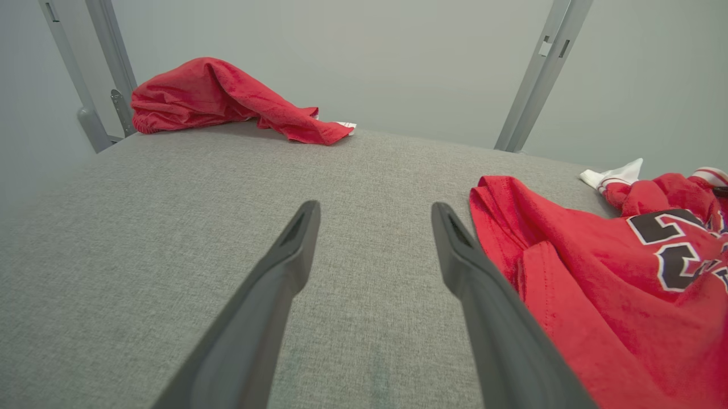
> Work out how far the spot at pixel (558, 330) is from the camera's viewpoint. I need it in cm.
I'd say 15.5cm.
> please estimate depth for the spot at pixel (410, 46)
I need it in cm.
The camera is 59.5cm from the spot at pixel (410, 46).
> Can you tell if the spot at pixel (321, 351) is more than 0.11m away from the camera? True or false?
true
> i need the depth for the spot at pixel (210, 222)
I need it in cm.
Approximately 22.4cm.
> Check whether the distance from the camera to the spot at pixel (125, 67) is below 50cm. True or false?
false
